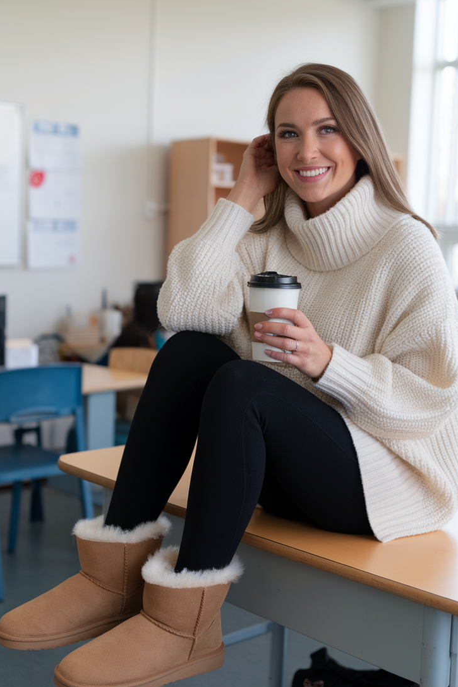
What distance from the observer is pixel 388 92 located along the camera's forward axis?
20.1ft

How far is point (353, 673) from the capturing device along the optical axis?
1.70 m

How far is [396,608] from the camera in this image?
3.27 feet

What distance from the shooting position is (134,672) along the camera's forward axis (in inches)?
40.6

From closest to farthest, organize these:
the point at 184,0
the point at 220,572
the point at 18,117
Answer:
the point at 220,572 < the point at 18,117 < the point at 184,0

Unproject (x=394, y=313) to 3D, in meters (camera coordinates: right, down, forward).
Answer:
(0.27, -0.05, 1.21)

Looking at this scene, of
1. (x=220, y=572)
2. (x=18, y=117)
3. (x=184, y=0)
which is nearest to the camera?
(x=220, y=572)

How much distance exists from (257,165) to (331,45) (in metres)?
4.73

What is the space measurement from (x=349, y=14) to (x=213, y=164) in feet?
7.24

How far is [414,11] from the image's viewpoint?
5.89 metres

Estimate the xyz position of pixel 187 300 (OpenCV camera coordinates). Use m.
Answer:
(-0.08, -0.08, 1.37)

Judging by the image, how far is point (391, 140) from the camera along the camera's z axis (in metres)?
6.13

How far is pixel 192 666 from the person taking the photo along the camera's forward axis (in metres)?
1.10

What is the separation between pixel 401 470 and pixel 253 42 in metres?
4.63

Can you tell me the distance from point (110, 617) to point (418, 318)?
68 cm

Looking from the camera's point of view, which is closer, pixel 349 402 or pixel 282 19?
pixel 349 402

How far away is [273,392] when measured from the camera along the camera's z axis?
1.10m

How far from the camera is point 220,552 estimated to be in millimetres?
1072

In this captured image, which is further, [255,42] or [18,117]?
[255,42]

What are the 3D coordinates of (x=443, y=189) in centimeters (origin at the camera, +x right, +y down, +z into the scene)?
(178, -128, 624)

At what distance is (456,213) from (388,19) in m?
1.67

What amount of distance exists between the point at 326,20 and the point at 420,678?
5.56 meters
